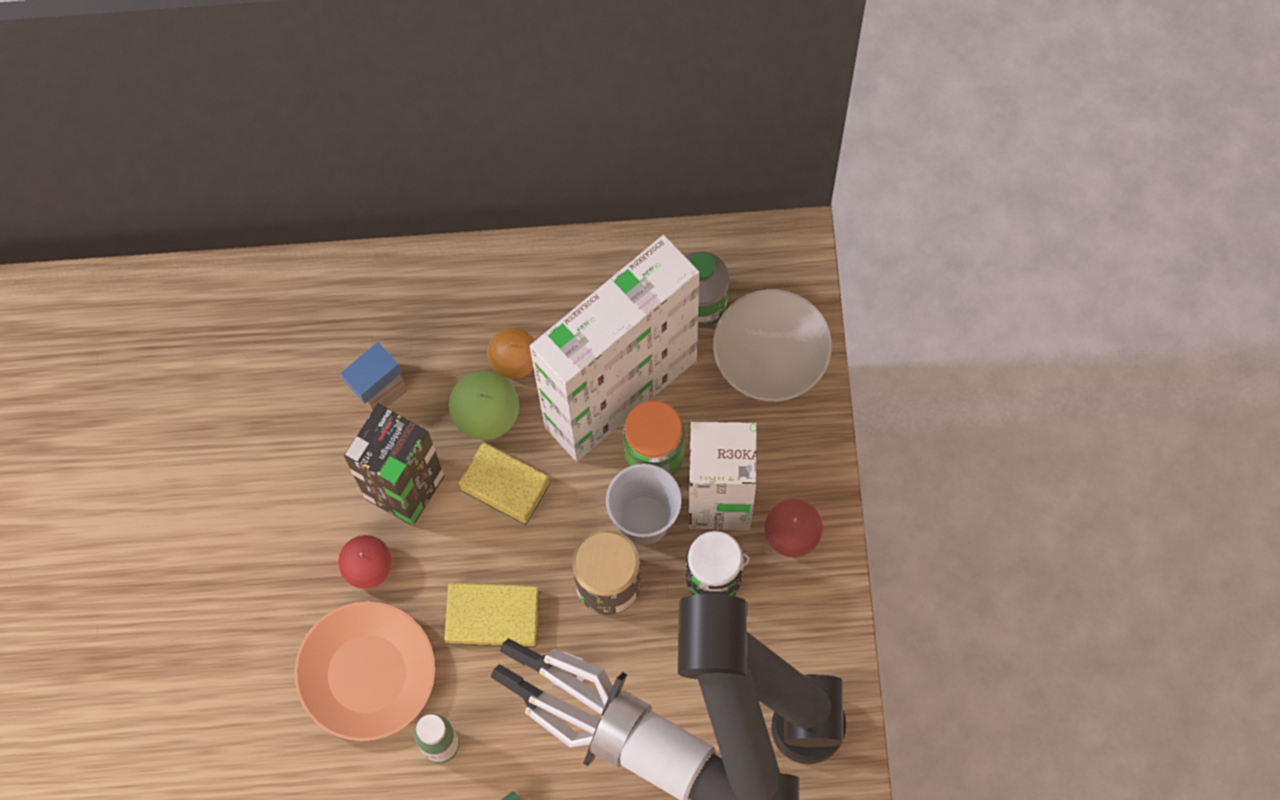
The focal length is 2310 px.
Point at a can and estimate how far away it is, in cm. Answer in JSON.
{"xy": [606, 572], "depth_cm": 253.2}
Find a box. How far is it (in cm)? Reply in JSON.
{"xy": [722, 475], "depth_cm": 247.1}
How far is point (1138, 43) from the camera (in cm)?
373.1
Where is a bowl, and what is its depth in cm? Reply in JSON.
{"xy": [772, 345], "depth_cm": 271.9}
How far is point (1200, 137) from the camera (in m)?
3.68
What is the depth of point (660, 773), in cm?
216.2
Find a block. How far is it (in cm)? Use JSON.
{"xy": [371, 372], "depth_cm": 263.4}
